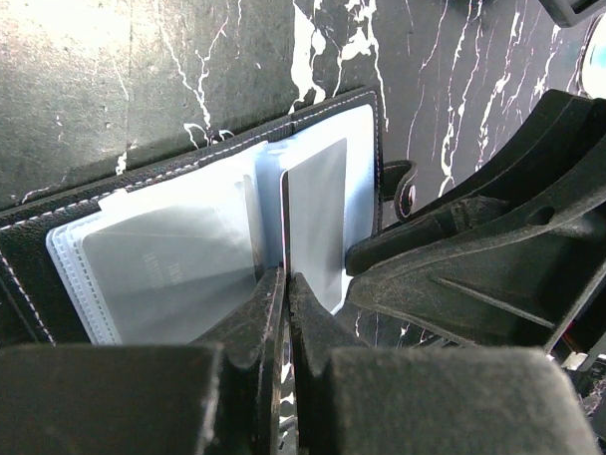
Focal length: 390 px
### What's the camera-distance offset of pixel (348, 244) beyond pixel (265, 116)? In mm, please. Roughly is fine. Just the number.
45

### Could you estimate how far pixel (178, 287) is from the camera? In mm, please. Roughly is fine. Just the number.
127

### Measure pixel (348, 244) to pixel (265, 116), straight line. In mm, please. Roughly is fine. Just the number.
75

### Is pixel (388, 237) or is pixel (308, 305) the farther one from the camera?
pixel (388, 237)

### If I'm looking through this camera, how far away is pixel (362, 192)? In mm, please. Roughly is fine. Just the number.
183

### Pixel (178, 287) is how far from pixel (472, 155)? In mm, please. Roughly is fine. Just the number.
233

### Quick sanity check: pixel (472, 155) more than 200 mm out from the camera?
Yes

